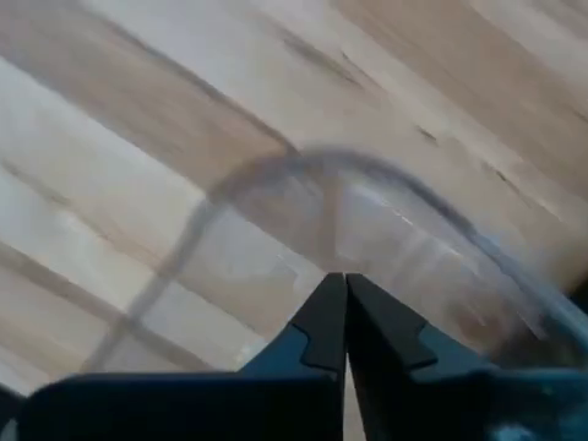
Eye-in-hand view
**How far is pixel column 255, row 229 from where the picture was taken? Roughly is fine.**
20 centimetres

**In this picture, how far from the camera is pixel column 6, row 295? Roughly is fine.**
23 centimetres

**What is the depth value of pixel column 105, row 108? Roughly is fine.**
18 centimetres

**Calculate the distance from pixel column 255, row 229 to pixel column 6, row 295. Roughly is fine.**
15 centimetres

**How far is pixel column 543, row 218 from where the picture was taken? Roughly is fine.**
18 centimetres

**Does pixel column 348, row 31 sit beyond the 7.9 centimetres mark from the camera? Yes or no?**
Yes

